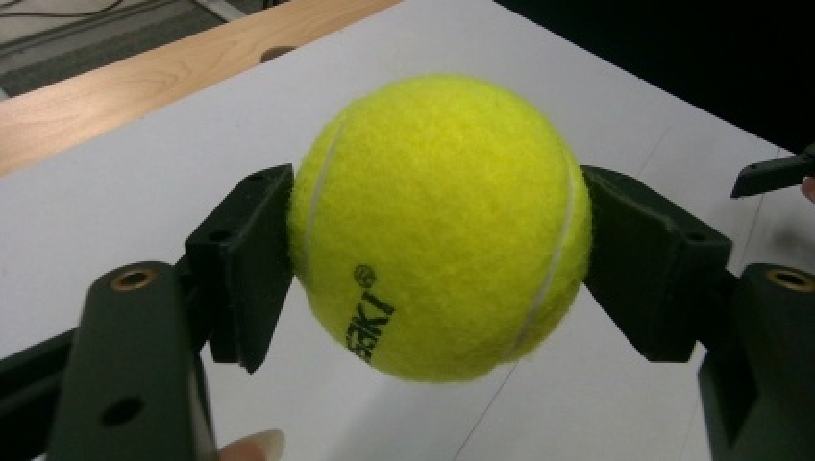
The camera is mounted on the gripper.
(1) the tennis ball at [439, 216] how wide
A rough figure will do. Tell me briefly.
Solution: Approximately 5 cm.
(2) What's the distance to the tennis ball at [439, 216] from the camera position? A rough figure will do. Tell me briefly.
Solution: 6 cm, roughly.
